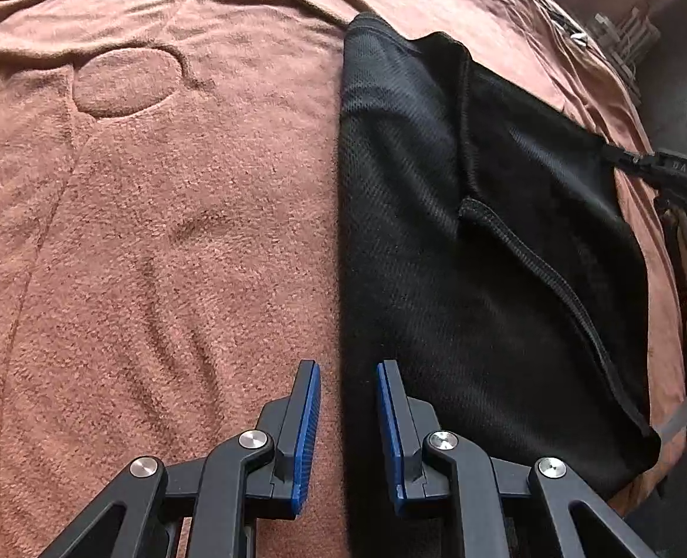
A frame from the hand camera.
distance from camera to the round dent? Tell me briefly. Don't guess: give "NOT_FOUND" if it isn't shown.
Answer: The camera sees the round dent at a depth of 12.4 cm.
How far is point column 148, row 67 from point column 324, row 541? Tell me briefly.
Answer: As the crow flies, point column 148, row 67 to point column 324, row 541 is 21.2 cm.
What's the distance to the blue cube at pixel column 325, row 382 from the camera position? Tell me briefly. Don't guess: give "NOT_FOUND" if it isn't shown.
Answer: NOT_FOUND
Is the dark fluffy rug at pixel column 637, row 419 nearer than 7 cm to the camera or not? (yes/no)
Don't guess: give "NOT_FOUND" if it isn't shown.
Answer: NOT_FOUND
